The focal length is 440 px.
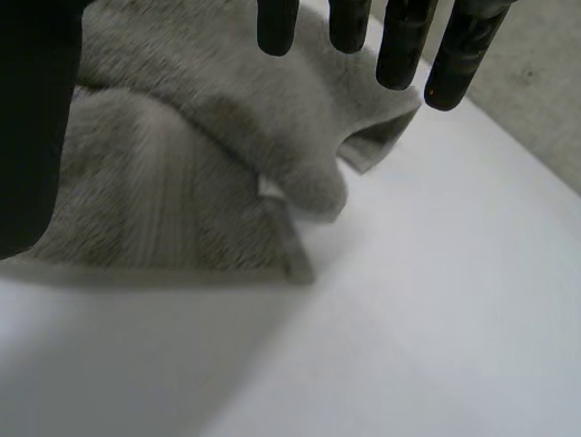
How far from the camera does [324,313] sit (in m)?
0.217

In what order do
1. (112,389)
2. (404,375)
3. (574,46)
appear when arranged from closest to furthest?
1. (112,389)
2. (404,375)
3. (574,46)

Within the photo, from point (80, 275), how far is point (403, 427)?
15.3cm

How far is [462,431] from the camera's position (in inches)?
8.57

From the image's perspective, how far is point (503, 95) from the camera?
25.81 inches

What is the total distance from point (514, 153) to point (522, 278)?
0.311 m

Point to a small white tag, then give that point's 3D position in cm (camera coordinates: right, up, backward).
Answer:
(267, 185), at (-1.4, 1.9, -25.7)

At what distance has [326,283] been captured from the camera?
23.2cm

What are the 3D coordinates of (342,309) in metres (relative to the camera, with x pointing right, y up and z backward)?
(0.026, -0.046, -0.226)

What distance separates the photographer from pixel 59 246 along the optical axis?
0.167 meters

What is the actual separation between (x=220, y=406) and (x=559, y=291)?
13.08 inches

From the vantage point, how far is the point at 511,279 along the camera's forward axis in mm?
345

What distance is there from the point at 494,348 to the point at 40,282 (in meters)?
0.253

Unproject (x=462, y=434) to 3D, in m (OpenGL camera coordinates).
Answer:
(0.082, -0.103, -0.217)

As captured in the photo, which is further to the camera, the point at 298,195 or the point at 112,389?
the point at 298,195

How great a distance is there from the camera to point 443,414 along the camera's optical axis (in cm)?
21.8

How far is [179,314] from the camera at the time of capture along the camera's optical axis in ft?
0.574

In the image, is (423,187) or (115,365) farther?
(423,187)
